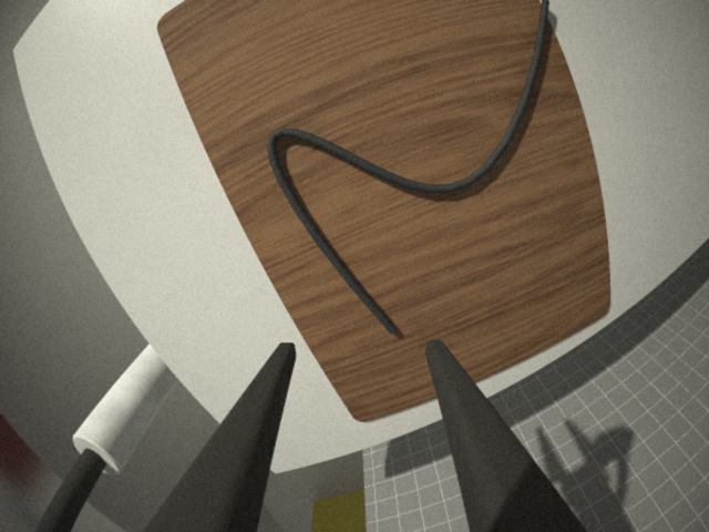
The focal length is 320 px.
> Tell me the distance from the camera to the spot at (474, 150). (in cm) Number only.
20.0
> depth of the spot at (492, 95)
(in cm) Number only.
18.7
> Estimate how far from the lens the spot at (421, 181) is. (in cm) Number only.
20.7
